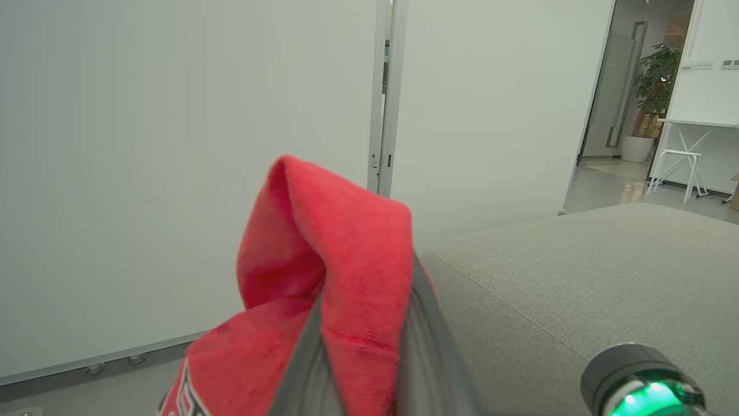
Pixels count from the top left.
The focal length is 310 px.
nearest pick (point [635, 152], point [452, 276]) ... point [452, 276]
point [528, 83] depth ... 104 cm
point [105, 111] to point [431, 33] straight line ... 76 cm
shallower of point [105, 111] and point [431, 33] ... point [105, 111]
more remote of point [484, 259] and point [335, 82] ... point [335, 82]
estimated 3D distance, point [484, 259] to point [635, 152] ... 510 cm
